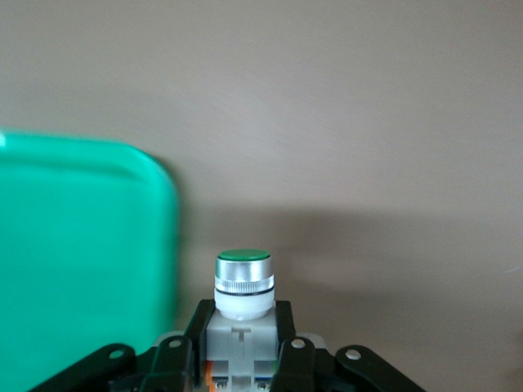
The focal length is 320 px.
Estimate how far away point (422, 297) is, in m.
0.219
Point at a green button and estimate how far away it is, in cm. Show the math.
Location: (234, 255)
Opposite edges: (219, 255), (270, 255)
Size in the image = 270 - 219 = 51 px
Actual size ≈ 2.4 cm
Depth = focal length × actual size / size in the image = 320 × 2.4 / 51 = 15.1 cm
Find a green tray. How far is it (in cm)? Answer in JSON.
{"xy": [90, 206], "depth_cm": 22.7}
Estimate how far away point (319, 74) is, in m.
0.208
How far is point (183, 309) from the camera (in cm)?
22.9
